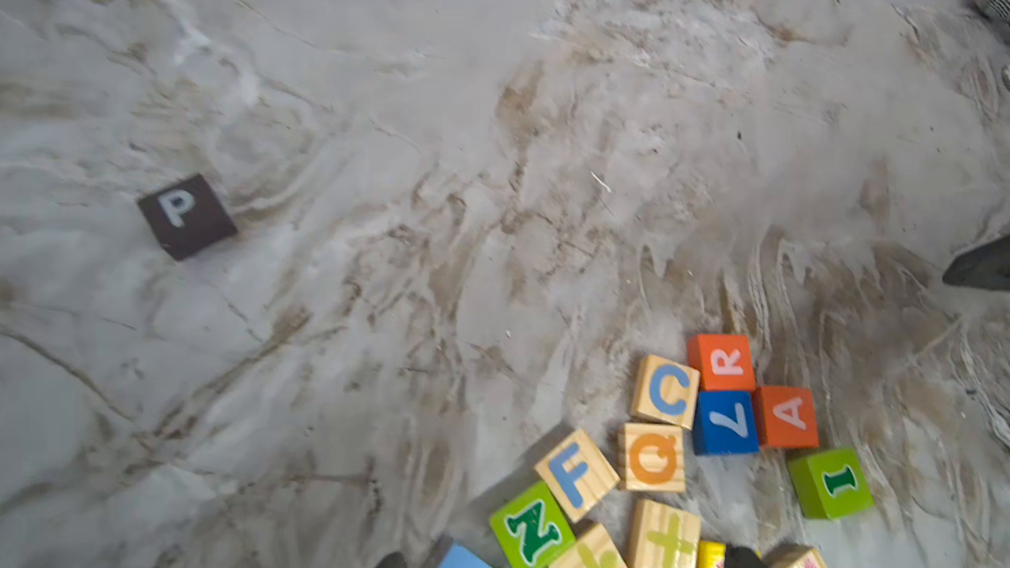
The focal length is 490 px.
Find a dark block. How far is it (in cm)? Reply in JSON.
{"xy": [183, 210], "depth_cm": 23.4}
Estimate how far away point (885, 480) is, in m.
0.274
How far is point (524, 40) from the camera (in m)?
0.334
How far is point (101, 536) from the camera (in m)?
0.197
